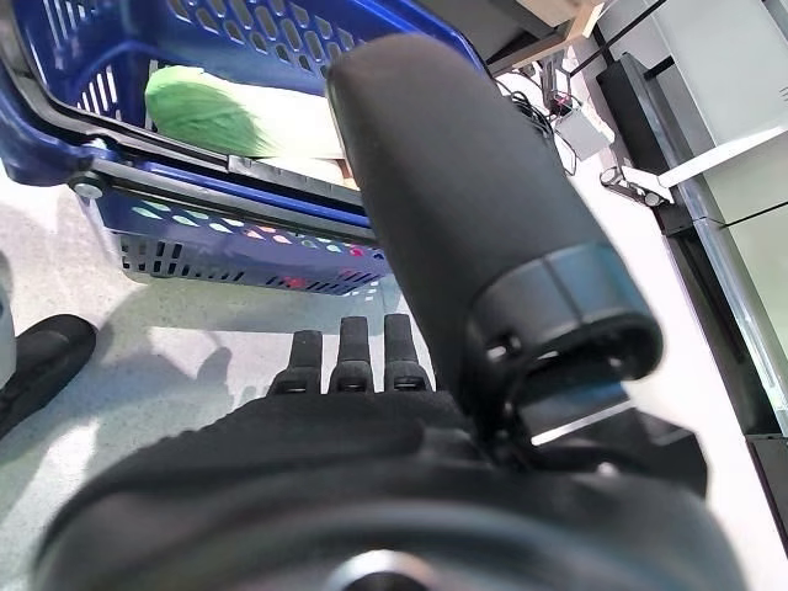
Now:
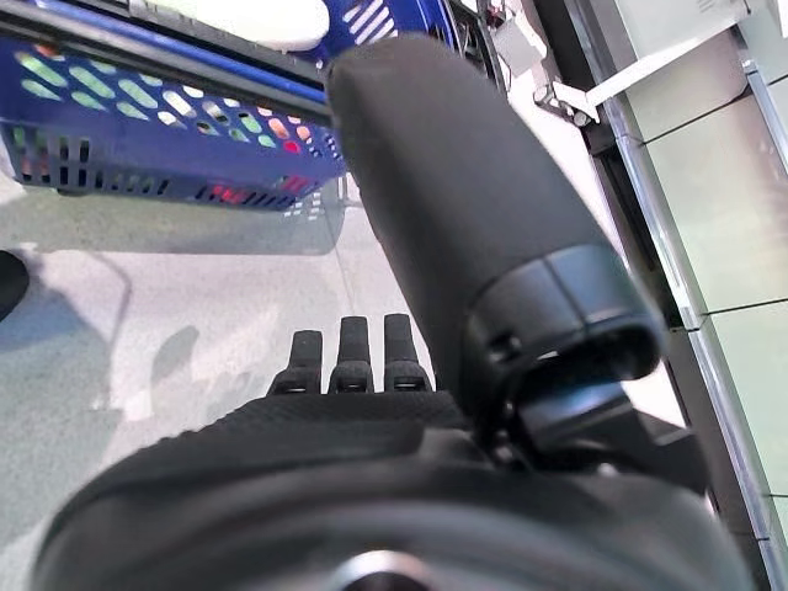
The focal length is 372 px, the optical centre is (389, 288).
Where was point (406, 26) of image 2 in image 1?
hidden
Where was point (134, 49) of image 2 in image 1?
[227, 199]
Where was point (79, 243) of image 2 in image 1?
[160, 320]
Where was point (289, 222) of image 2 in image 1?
[347, 303]
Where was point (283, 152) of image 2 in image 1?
[348, 255]
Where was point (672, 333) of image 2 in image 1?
[768, 439]
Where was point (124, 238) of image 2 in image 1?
[199, 316]
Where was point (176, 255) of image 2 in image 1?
[241, 334]
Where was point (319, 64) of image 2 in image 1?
hidden
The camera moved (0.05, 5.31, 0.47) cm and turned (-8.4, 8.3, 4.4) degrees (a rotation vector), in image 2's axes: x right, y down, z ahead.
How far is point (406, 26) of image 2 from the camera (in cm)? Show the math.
Same point in image 1: hidden, so can't triangulate
Depth by eye ≈ 45.3 cm
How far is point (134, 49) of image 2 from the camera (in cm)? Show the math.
Same point in image 1: (227, 199)
Lens distortion: small
With the camera's turn undone = (227, 199) rotated by (8.4, -8.3, -4.4) degrees = (138, 145)
Shift in y = 145 - 49 = 96 px
Pixels from centre = 145 - 288 = -143 px
Depth = (focal length * move down - pixels from centre * move ahead) / shift = (372 * 5.31 - (-143) * 0.47) / 96 = (1975.32 - (-67.21)) / 96 = 2042.53 / 96 = 21.3 cm
